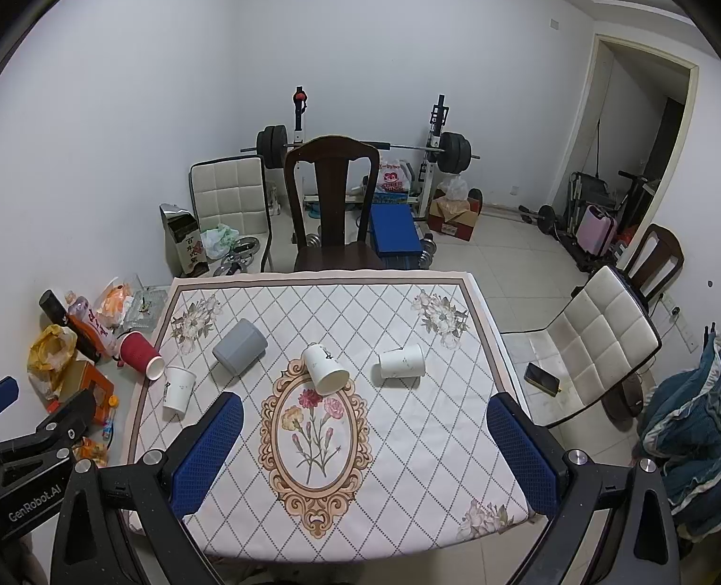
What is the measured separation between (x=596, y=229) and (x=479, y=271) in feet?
4.45

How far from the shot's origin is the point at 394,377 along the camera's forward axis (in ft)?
1.98

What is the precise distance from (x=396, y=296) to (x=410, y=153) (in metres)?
1.91

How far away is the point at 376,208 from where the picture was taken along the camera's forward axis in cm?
197.6

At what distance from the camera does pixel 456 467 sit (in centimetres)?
46.5

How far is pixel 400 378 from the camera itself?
60.4 cm

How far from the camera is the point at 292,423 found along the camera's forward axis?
51.8 centimetres

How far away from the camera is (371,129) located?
2033 millimetres

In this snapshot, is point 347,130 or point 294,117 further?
point 347,130

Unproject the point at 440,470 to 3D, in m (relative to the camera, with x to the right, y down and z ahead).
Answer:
(0.151, 0.334, 0.462)

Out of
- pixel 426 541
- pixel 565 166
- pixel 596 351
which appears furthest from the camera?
pixel 565 166

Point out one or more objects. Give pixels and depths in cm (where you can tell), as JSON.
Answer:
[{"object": "grey plastic tumbler", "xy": [240, 347], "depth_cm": 55.4}, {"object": "white paper cup", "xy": [324, 368], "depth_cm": 53.7}, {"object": "clutter", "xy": [61, 363]}, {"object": "red ribbed paper cup", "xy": [139, 353], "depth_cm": 51.9}]

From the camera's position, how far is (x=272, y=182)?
2.17 m

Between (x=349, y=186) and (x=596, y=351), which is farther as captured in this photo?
(x=349, y=186)

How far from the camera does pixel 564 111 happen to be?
71.68 inches

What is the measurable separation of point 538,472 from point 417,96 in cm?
240.2

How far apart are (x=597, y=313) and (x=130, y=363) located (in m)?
1.48

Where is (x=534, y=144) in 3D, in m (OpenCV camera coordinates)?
(1.614, -1.428, 2.122)
